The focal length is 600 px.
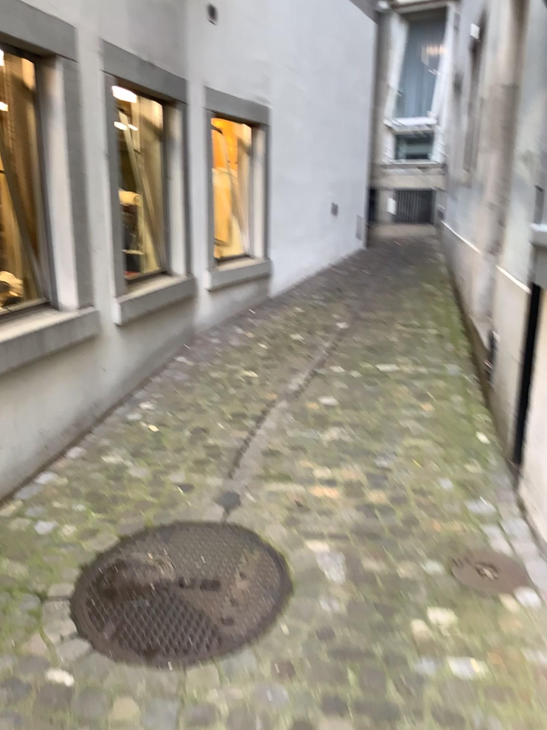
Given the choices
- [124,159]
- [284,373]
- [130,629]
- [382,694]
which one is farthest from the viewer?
[284,373]

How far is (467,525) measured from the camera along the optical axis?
2420mm

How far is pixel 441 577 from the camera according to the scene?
7.01ft

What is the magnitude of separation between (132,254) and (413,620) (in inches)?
102

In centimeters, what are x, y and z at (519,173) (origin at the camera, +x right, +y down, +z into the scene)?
(128, -100, 314)

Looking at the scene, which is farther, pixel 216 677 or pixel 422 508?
pixel 422 508

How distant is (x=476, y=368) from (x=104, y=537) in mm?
2707

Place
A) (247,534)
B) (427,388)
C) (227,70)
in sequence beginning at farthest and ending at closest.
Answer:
(227,70) > (427,388) > (247,534)

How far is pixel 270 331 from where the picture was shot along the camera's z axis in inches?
194

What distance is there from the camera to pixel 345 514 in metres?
2.50

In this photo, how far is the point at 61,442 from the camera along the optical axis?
115 inches

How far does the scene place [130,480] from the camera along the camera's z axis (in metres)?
2.78

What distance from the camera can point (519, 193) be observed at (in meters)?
3.16

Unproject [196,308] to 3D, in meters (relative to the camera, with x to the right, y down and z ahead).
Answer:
(-0.58, -0.43, 4.52)

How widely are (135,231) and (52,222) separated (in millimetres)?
779

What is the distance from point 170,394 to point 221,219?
1.70m

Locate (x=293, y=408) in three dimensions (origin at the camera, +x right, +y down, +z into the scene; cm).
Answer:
(12, 25, 353)

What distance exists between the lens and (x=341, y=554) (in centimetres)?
226

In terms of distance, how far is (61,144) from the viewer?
2809 mm

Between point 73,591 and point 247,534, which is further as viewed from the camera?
point 247,534

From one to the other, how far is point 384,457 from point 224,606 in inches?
48.3

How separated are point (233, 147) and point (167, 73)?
3.77ft

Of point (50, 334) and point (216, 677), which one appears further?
point (50, 334)
